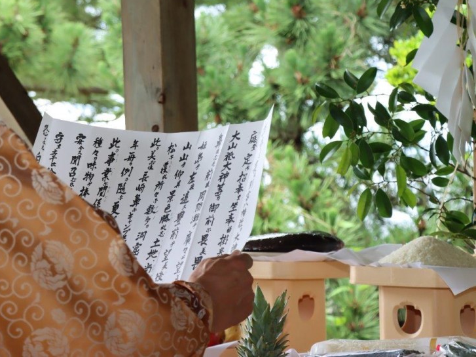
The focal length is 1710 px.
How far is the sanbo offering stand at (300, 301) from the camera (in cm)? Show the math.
Edge pixels: (251, 272), (349, 272)
True size ≈ 20.4 cm
Size in pixels = 349 - 251 = 98 px
Distance = focal length * true size / size in pixels = 1710 * 20.4 / 98 = 356.0 cm
